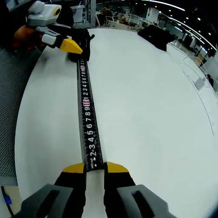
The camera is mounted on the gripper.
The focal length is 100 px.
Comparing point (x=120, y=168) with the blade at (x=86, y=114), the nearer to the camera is point (x=120, y=168).
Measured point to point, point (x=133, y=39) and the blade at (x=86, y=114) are 39.4 centimeters apart.
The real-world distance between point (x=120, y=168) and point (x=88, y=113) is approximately 9.1 centimeters.
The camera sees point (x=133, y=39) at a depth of 33.3 centimeters.
